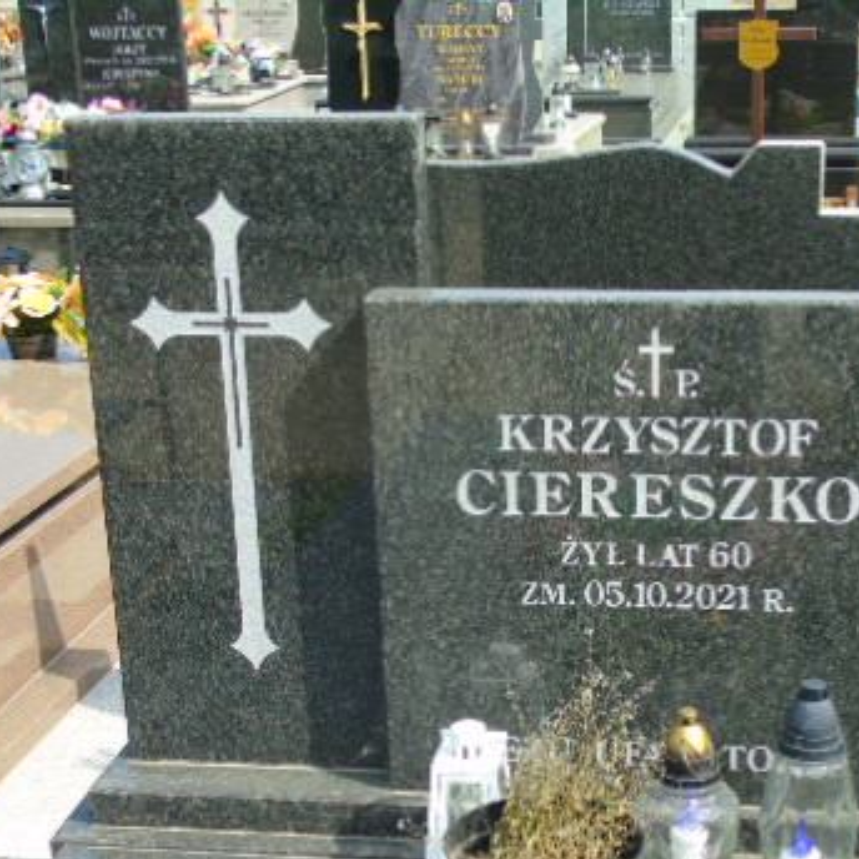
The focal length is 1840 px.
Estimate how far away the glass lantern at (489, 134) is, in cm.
879.3
